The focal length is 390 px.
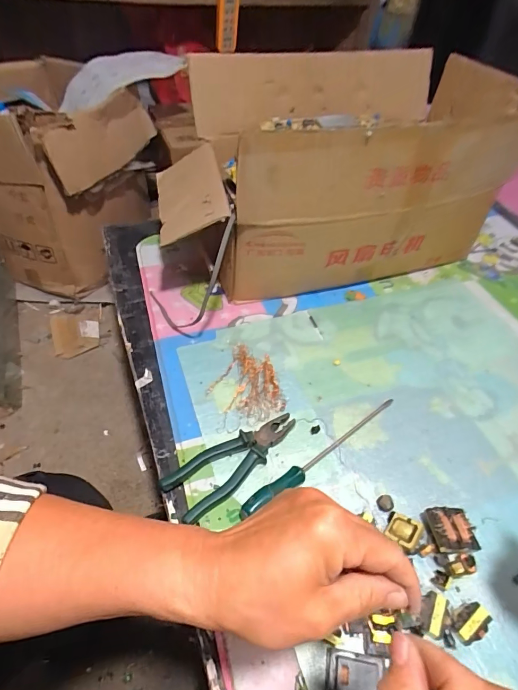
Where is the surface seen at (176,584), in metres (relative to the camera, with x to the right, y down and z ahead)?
(-0.044, 0.128, 0.200)

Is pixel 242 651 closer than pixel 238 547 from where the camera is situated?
No

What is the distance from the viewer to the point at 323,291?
0.776 metres

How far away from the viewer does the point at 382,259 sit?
0.742m

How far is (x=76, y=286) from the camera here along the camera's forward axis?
1.118 meters

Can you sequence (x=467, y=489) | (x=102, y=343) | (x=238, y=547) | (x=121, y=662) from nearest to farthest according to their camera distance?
(x=238, y=547), (x=467, y=489), (x=121, y=662), (x=102, y=343)

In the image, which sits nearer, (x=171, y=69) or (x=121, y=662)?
(x=121, y=662)

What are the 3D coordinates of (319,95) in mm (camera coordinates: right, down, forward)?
(135, -545, 884)

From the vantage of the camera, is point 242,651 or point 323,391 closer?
point 242,651

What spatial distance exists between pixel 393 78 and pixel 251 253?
1.946ft

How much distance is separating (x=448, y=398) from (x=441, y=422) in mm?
51

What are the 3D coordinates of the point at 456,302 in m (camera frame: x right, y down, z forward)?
(0.393, -0.083, 0.768)

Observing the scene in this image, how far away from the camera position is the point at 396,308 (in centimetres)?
75.4

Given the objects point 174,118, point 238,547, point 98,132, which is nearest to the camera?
point 238,547

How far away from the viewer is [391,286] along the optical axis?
798 mm

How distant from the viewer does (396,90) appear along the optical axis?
910 millimetres

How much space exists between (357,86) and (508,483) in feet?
2.823

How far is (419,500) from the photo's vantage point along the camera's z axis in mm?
486

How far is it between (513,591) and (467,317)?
47.4 cm

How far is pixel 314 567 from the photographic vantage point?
0.615 feet

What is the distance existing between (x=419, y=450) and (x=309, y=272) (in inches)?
14.08

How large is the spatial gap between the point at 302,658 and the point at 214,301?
559 mm

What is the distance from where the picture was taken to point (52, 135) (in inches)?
32.91
